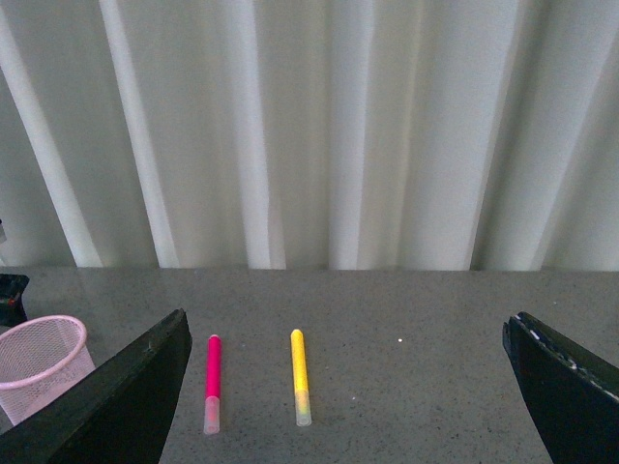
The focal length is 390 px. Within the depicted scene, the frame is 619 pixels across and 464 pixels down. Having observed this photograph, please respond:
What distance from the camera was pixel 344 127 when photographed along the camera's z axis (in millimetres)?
545

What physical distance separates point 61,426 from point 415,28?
0.557 meters

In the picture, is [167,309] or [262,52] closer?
[262,52]

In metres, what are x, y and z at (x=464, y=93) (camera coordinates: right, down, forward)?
(0.208, -0.193, 0.514)

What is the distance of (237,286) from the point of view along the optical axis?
60.6 cm

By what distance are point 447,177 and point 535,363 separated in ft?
1.731

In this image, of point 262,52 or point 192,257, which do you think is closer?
point 262,52

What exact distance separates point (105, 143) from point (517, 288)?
0.680 m

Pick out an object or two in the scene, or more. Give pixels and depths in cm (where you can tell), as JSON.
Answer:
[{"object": "pink pen", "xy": [211, 382], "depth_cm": 42.8}, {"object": "cup", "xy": [39, 363]}]

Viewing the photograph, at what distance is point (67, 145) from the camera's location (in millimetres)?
556

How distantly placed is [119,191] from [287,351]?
0.404 m

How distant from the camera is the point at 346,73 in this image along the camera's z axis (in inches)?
20.13

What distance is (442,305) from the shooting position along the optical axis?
558mm

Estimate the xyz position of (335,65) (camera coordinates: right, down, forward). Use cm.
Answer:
(3.4, -23.0, 51.5)

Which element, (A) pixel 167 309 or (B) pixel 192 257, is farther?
(B) pixel 192 257

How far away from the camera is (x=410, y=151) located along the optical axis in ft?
1.907

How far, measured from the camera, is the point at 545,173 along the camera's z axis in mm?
560

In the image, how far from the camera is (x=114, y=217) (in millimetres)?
659
